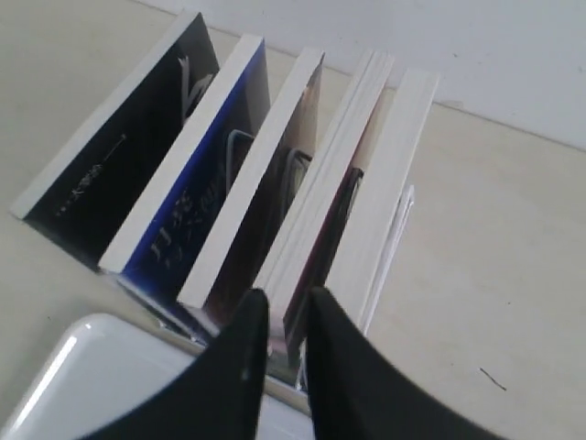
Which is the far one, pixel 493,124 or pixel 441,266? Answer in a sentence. When pixel 493,124 and pixel 441,266 are compared by camera distance, the farther is pixel 493,124.
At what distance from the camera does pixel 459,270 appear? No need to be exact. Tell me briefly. Pixel 459,270 appears at a camera distance of 39 centimeters.
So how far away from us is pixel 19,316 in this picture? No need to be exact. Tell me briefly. The photo places pixel 19,316 at a depth of 40 centimeters.
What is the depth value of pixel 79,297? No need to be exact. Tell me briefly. Pixel 79,297 lies at roughly 41 centimeters from the camera.
